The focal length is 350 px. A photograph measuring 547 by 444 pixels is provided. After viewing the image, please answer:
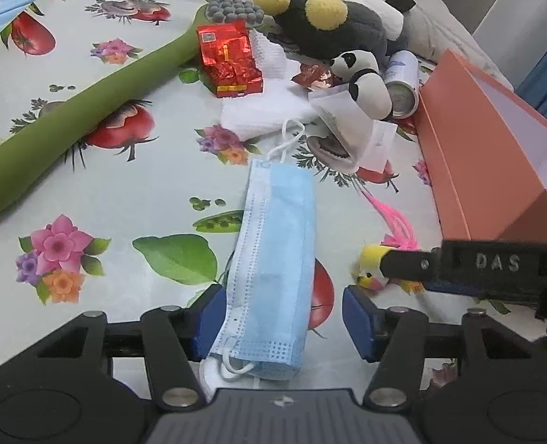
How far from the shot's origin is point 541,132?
48.7 centimetres

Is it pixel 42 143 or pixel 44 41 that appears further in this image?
pixel 44 41

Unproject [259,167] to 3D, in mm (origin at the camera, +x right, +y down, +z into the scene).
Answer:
(-11, -42, 270)

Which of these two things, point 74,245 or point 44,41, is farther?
point 44,41

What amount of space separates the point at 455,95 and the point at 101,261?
42.8 centimetres

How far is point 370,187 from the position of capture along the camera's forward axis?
33.6 centimetres

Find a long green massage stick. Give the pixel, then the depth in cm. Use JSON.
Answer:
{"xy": [65, 128], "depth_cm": 21.4}

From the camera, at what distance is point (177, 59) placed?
32.7 cm

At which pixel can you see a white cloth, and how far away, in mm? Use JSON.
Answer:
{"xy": [267, 104], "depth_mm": 355}

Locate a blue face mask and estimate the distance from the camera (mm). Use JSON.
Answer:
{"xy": [272, 264], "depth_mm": 209}

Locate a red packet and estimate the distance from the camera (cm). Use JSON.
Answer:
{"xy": [230, 57], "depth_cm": 35.3}

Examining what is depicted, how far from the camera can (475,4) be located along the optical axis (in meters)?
1.594

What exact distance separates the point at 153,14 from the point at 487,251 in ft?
1.600

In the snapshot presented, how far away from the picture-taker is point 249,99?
0.353 meters

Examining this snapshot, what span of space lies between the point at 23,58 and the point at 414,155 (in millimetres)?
462

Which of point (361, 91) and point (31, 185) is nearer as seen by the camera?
point (31, 185)

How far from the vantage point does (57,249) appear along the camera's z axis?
7.24 inches

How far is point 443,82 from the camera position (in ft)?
1.400

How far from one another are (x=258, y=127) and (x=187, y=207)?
11.7 centimetres

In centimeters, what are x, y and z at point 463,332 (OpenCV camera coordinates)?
(5.1, 3.0, 8.2)

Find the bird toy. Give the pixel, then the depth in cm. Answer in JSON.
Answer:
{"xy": [373, 266], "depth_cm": 24.2}

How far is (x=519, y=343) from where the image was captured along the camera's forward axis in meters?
0.070
